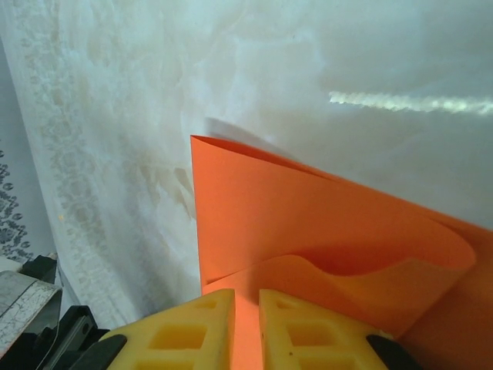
(1) Which way should the end effector shift to line up with the orange paper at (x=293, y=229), left or right?
Solution: right
(2) Find the distance between the orange paper and the camera. (in mm) Roughly is fine. Don't use digits.
Solution: seventy-eight millimetres
